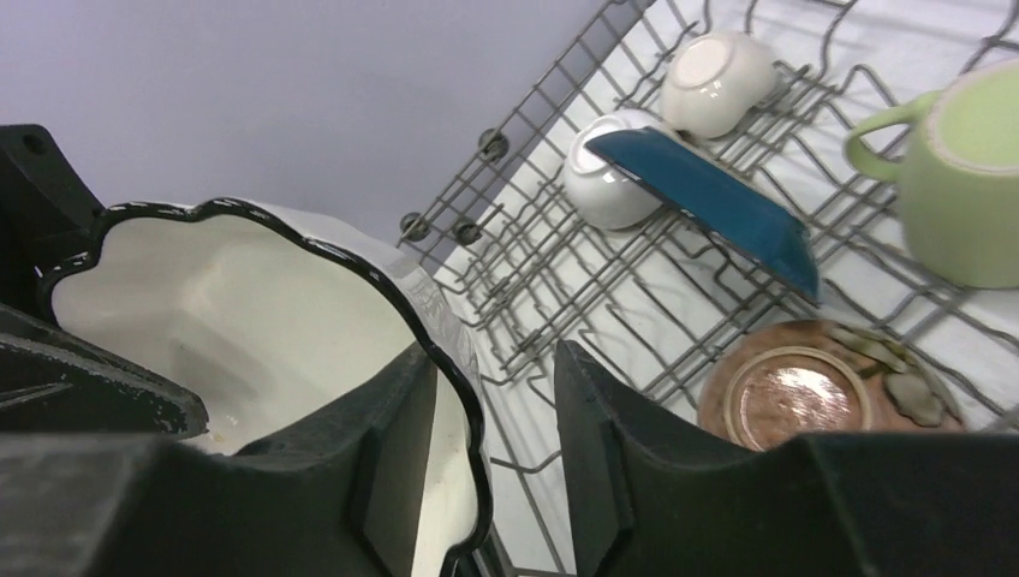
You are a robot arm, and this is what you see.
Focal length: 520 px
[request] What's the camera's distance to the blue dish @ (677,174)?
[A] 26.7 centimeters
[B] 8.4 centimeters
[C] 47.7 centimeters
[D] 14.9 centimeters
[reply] [A]
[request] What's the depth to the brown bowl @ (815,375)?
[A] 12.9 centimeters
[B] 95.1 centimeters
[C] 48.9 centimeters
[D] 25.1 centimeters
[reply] [D]
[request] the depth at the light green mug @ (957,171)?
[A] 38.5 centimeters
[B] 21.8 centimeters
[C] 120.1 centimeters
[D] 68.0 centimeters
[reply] [B]
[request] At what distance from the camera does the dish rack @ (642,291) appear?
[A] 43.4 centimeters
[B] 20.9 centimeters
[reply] [A]
